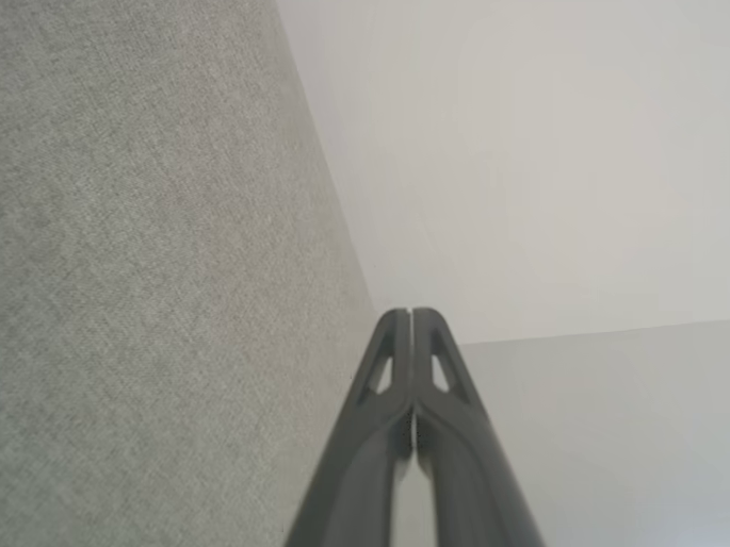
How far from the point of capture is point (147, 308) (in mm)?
196

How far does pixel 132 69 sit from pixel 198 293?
0.296 ft

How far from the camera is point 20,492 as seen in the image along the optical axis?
151 millimetres

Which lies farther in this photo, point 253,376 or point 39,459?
point 253,376

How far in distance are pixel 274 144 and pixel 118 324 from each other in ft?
0.51

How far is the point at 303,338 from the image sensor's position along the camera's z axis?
0.32 metres

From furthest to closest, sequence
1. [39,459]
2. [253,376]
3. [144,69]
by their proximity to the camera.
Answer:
[253,376], [144,69], [39,459]

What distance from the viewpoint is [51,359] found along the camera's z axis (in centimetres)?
16.1

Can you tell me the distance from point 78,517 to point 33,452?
2.7 cm

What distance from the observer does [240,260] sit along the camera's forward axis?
0.26 metres

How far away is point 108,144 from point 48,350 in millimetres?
71

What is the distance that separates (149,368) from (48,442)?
4.2cm

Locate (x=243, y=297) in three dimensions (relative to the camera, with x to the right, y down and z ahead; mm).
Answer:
(-57, 10, 256)

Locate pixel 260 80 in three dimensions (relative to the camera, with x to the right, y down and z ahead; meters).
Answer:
(-0.060, -0.112, 0.298)

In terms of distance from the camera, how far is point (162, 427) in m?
0.20

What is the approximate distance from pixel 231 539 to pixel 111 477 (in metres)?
0.08

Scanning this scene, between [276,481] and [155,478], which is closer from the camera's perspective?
[155,478]

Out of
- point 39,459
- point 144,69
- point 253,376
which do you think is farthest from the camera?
point 253,376

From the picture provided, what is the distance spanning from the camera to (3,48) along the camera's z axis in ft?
0.49

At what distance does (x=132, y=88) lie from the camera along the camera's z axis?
19.6 cm

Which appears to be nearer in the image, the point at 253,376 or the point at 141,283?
the point at 141,283

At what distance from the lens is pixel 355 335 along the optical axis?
1.352 feet

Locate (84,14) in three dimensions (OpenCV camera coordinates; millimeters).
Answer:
(-95, -88, 177)
